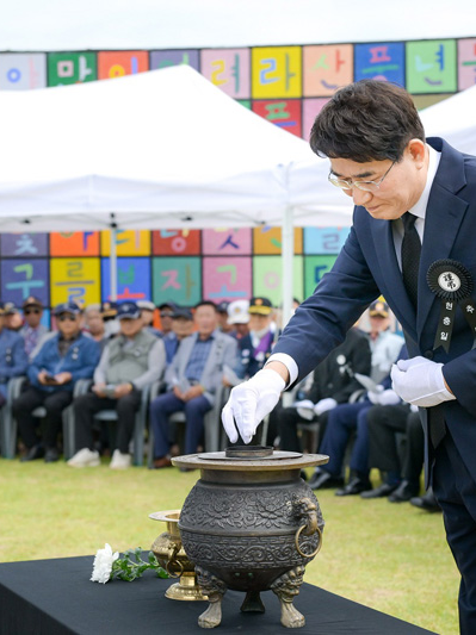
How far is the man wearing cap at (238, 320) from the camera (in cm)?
960.9
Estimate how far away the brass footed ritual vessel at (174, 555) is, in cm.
276.2
